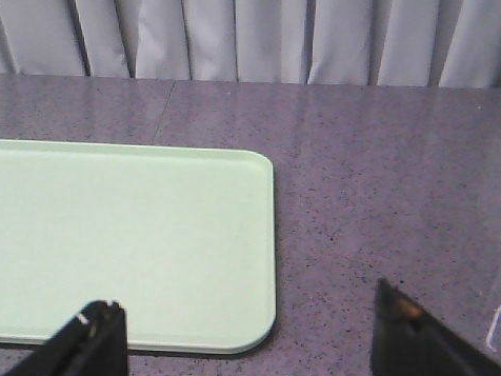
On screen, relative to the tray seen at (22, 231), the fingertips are lower.
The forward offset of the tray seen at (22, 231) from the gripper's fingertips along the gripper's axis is 30.4 cm.
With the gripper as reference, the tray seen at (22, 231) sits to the left.
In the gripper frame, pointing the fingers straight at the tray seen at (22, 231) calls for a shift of 18.6 cm left and 11.6 cm down.
